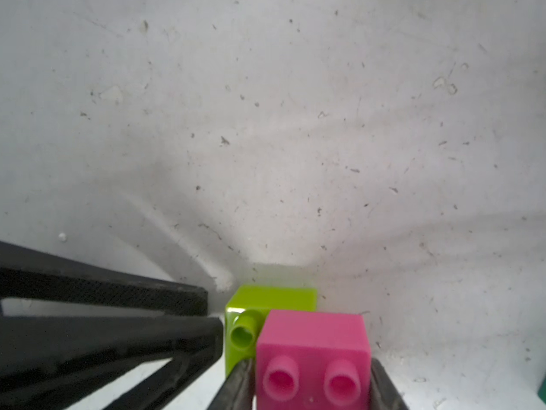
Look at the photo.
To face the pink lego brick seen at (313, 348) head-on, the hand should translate 0.0 cm left and 2.2 cm up.
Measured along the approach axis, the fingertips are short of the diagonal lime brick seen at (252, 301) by 1.3 cm.
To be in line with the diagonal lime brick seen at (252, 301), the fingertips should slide 2.1 cm left.
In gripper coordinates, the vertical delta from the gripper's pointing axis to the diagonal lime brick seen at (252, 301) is 1.6 cm up.
